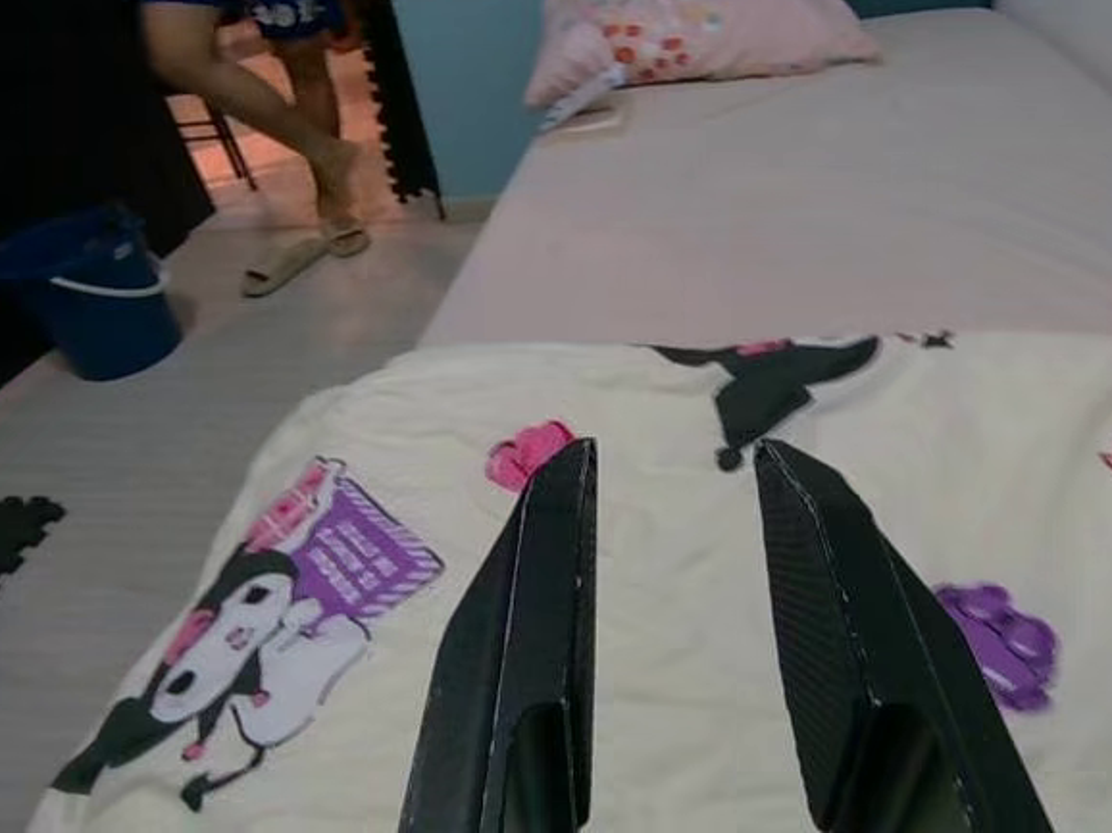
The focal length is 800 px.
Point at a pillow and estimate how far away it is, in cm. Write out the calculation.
Pixel: (722, 16)
Opposite edges: (543, 40), (843, 2)
Apparent size = sqrt((843 - 543)^2 + (40 - 2)^2) = 302 px
Real size ≈ 55.0 cm
Distance from the camera = focal length * real size / apparent size = 800 * 55.0 / 302 = 145.7 cm
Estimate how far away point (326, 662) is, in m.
0.456
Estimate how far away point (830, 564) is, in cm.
8.3
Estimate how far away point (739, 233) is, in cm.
91.0
